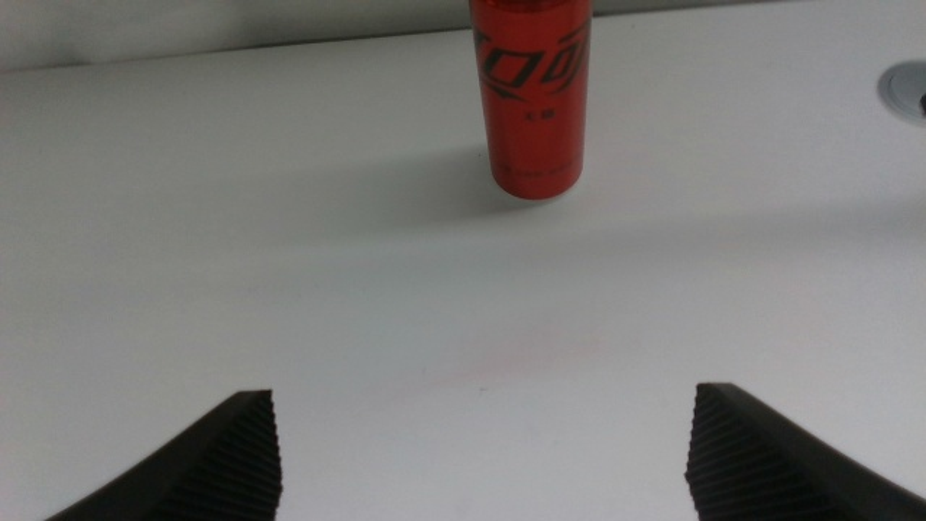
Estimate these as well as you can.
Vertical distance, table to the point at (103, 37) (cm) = 2.2
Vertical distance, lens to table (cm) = 31.1
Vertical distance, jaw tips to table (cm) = 19.4
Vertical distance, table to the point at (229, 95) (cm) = 0.0
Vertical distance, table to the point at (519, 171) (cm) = 3.0
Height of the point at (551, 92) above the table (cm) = 9.1
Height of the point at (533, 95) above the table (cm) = 9.1
